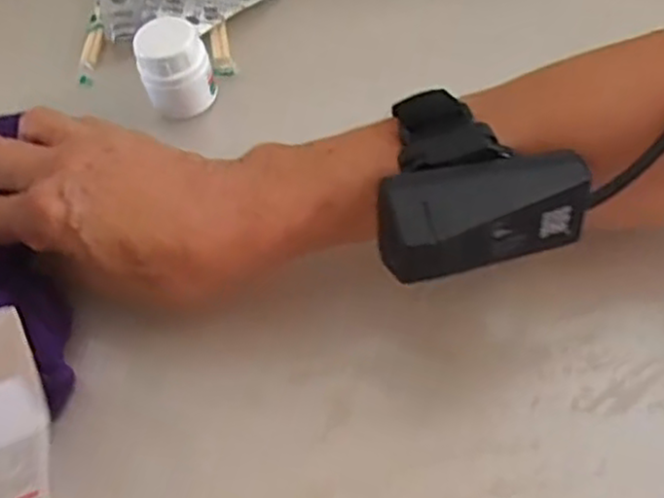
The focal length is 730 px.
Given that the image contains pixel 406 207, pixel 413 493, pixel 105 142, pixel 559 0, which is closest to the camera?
pixel 406 207

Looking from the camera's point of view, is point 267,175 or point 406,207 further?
point 267,175

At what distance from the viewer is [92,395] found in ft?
0.989

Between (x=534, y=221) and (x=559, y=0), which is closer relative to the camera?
(x=534, y=221)

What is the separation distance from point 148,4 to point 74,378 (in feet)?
0.736

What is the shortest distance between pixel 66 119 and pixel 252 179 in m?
0.100

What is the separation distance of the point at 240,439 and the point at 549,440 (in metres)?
0.117

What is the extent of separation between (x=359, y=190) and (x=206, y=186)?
0.204 ft

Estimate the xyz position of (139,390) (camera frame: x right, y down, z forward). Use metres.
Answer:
(-0.080, 0.059, 0.299)

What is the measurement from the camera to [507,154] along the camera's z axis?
25.4 cm

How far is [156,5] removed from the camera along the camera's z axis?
1.349ft

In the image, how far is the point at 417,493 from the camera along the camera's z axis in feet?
0.900

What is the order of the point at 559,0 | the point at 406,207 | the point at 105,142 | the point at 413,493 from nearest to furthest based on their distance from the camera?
the point at 406,207 < the point at 413,493 < the point at 105,142 < the point at 559,0

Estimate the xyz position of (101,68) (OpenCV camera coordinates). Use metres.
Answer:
(-0.134, -0.105, 0.414)

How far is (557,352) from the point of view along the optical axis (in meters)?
0.306

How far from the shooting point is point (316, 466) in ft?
0.922

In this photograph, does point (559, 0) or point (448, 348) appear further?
point (559, 0)

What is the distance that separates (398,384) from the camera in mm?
298

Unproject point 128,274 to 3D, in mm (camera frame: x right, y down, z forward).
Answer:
(-81, 10, 285)

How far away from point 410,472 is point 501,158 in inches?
4.75

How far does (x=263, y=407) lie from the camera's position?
0.957 ft

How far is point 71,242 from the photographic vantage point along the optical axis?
0.279 meters

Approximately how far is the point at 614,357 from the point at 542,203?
94mm
